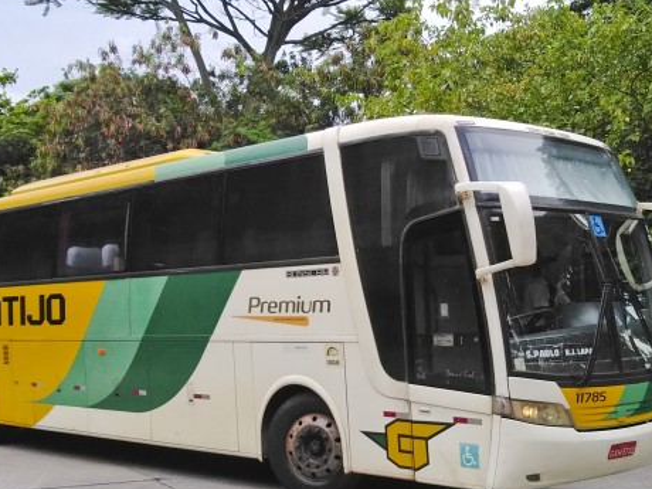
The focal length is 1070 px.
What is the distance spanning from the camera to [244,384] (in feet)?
32.5

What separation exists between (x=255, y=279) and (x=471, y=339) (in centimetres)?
254

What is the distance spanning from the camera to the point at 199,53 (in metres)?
28.2

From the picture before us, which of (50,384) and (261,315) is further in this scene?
(50,384)

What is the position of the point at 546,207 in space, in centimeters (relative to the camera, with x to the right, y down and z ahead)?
(170, -28, 829)

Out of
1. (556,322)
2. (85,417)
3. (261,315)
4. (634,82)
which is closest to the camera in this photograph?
(556,322)

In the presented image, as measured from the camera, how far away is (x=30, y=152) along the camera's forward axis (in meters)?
30.8

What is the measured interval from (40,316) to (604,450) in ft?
23.4

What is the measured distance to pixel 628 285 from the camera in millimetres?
8522

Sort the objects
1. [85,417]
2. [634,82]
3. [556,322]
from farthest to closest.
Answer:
[634,82], [85,417], [556,322]

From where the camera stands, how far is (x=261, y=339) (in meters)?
9.73

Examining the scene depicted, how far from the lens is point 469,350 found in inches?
314

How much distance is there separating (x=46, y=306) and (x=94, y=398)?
140 cm

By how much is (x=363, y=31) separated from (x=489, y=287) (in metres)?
19.5

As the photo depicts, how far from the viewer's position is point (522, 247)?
7.27m

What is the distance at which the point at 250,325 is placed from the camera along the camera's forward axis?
32.3 feet

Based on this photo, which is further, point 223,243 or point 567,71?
point 567,71

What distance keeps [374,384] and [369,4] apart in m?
23.3

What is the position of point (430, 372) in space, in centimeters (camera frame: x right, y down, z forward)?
(80, 98, 828)

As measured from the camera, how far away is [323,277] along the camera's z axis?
9.15 metres

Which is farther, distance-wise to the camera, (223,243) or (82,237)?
(82,237)

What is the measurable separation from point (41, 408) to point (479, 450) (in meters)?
6.58

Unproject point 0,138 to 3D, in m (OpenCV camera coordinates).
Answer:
(-9.53, -3.11, 31.12)
